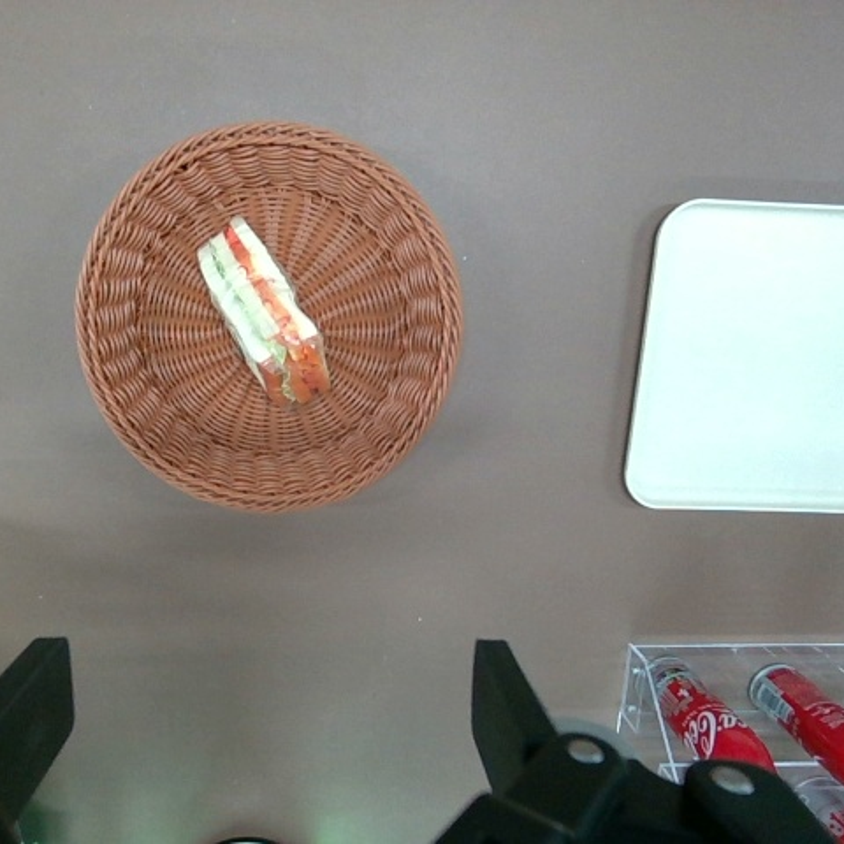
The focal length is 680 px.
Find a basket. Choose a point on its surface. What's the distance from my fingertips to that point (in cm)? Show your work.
Where the fingertips would meet: at (277, 649), depth ≈ 16.3 cm
Basket: at (352, 232), depth ≈ 54.9 cm
Forward = object depth - fingertip depth = 54.9 - 16.3 = 38.6 cm
Right of the fingertips ≈ 3.2 cm
Down from the fingertips ≈ -21.2 cm
Total distance = √(forward² + right² + down²) = √(38.6² + 3.2² + (-21.2)²) = 44.2 cm
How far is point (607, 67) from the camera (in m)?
0.54
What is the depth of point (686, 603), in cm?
64.2
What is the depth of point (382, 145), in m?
0.54
